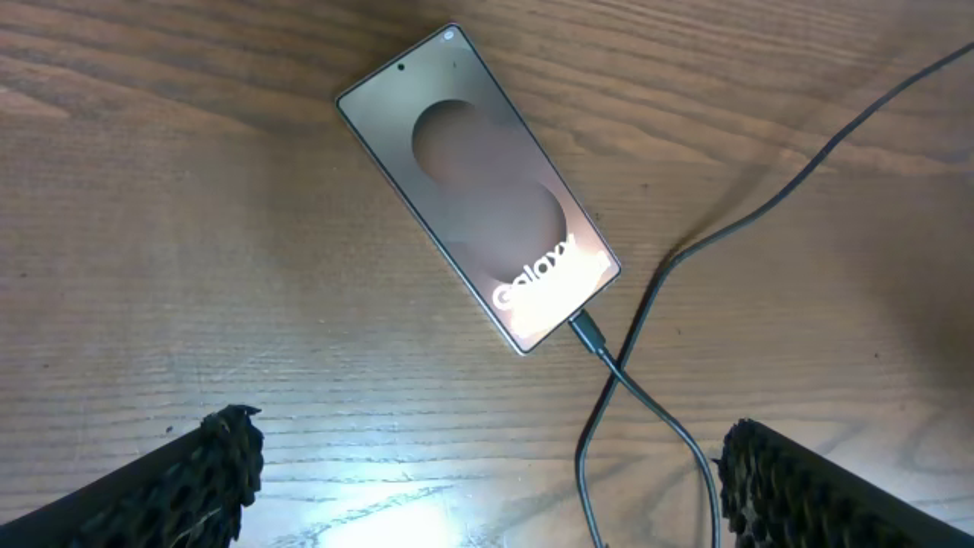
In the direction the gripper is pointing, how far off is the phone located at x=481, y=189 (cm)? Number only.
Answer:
18.4
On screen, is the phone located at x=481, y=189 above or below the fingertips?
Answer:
above
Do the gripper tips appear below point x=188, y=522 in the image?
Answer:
no
